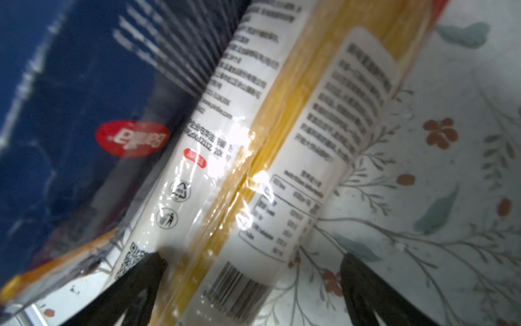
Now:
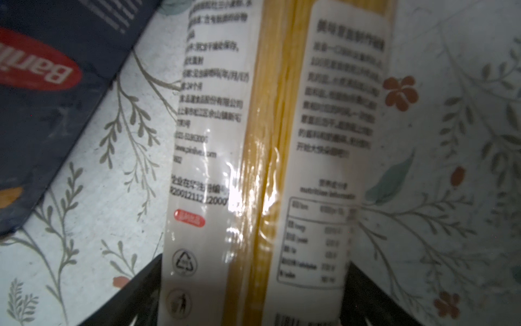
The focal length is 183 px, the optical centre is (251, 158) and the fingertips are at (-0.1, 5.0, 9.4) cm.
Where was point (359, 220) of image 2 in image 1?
[409, 250]
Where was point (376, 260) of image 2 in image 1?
[428, 289]
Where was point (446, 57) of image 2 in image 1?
[482, 100]
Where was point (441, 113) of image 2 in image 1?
[481, 150]
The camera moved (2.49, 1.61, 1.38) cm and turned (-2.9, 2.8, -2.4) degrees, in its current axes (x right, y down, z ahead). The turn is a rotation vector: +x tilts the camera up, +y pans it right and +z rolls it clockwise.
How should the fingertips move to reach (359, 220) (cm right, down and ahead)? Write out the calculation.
Same point in image 1: (409, 250)
Lens distortion: small
With the camera's turn undone = (409, 250) rotated by (2.9, -2.8, 2.4) degrees = (387, 241)
Disparity in x = 387 - 359 = 28 px
Pixels from centre = 387 - 251 = 136 px
Depth = (focal length × move right - pixels from centre × move ahead) / disparity = (183 × 2.49 - 136 × 1.38) / 28 = (455.67 - 187.68) / 28 = 267.99 / 28 = 9.6 cm
Right of the camera ≈ 5.7 cm
Down from the camera ≈ 3.0 cm
From the fingertips = (right, down, depth) - fingertips = (5.7, 3.0, 9.6) - (-0.1, 5.0, 9.4) = (5.8, -2.0, 0.2) cm
Is that point where the fingertips would close? no
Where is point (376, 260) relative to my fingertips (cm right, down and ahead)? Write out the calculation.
Same point in image 1: (428, 289)
Lens distortion: small
With the camera's turn undone = (428, 289) rotated by (2.9, -2.8, 2.4) degrees = (401, 277)
Disparity in x = 401 - 376 = 25 px
Pixels from centre = 401 - 251 = 150 px
Depth = (focal length × move right - pixels from centre × move ahead) / disparity = (183 × 2.49 - 150 × 1.38) / 25 = (455.67 - 207) / 25 = 248.67 / 25 = 9.9 cm
Right of the camera ≈ 6.9 cm
Down from the camera ≈ 5.2 cm
From the fingertips = (right, down, depth) - fingertips = (6.9, 5.2, 9.9) - (-0.1, 5.0, 9.4) = (7.0, 0.2, 0.5) cm
Is that point where the fingertips would close? no
